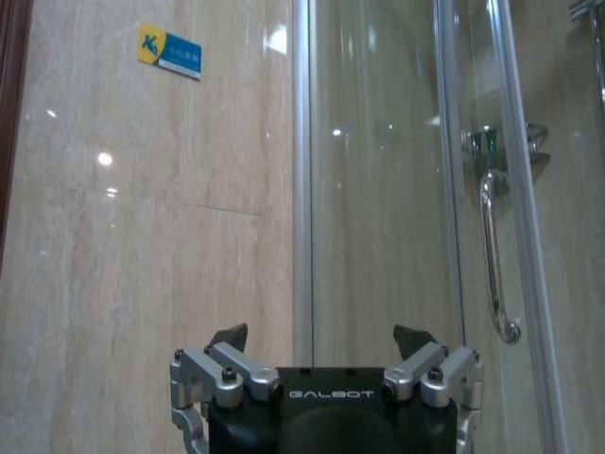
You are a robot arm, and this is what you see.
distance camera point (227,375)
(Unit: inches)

Approximately 4.9 in.

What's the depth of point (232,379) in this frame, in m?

It's 0.124 m away.

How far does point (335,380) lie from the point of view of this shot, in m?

Depth: 0.132 m.

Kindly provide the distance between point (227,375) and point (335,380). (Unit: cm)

Close to 4.5 cm.

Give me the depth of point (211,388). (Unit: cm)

About 12.6 cm from the camera.

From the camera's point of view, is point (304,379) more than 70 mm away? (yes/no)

yes

